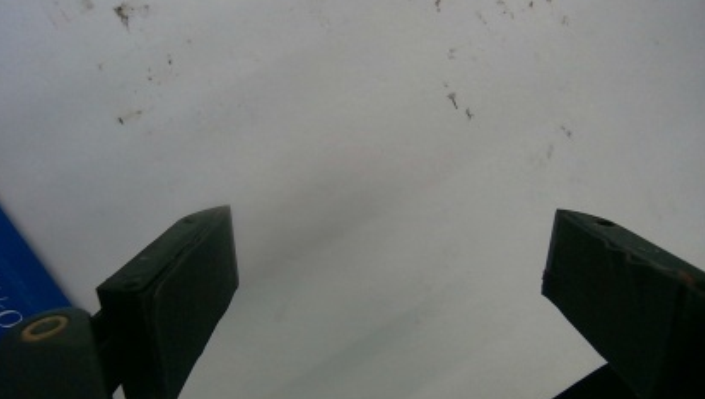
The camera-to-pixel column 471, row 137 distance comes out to 6.8 inches.
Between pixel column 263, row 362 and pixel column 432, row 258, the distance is 3.6 inches.
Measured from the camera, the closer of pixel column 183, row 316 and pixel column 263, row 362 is pixel column 183, row 316.
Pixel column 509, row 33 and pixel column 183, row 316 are 6.9 inches apart.
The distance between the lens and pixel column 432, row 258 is 6.9 inches.
